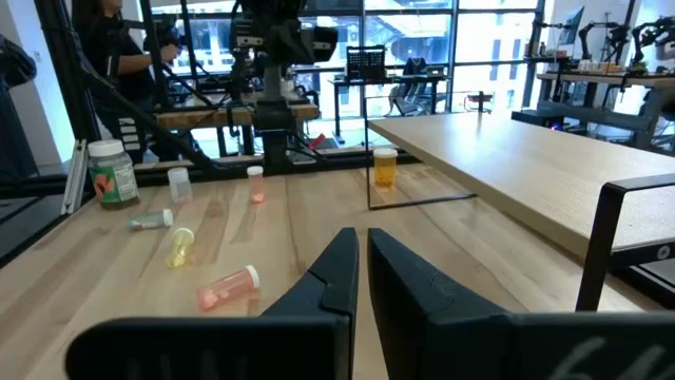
Q: Which is farther out, point (420, 18) or point (650, 209)?
A: point (420, 18)
Q: I'm checking: point (575, 188) further than 20 inches from the camera? Reply YES or NO.
A: NO
Q: Measured from the camera, is point (41, 95) farther than point (612, 239)? Reply YES or NO.
A: YES
Q: What's farther from the viewpoint: point (643, 164) or point (54, 130)?
A: point (54, 130)
